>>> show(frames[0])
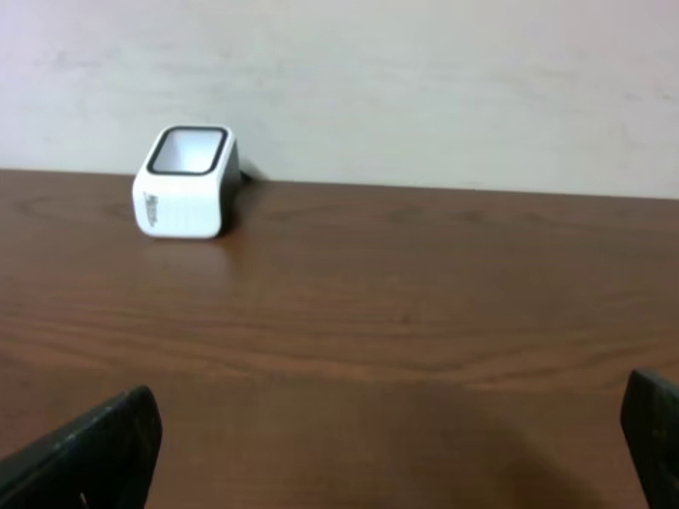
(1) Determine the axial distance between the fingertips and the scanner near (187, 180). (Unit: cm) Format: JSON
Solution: {"estimate_cm": 36.6}
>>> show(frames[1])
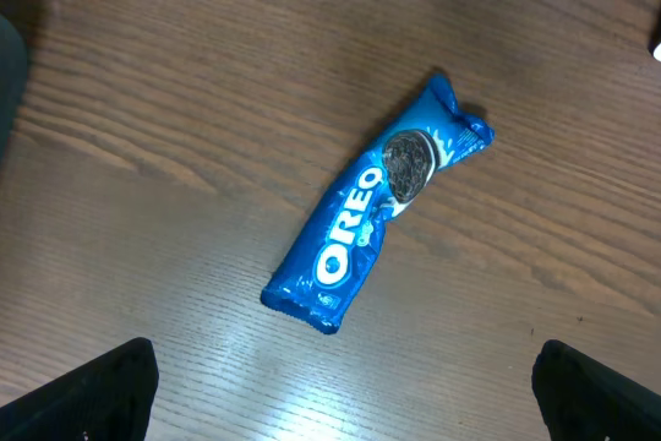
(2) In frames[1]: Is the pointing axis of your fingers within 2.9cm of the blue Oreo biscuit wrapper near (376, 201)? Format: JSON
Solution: {"estimate": false}
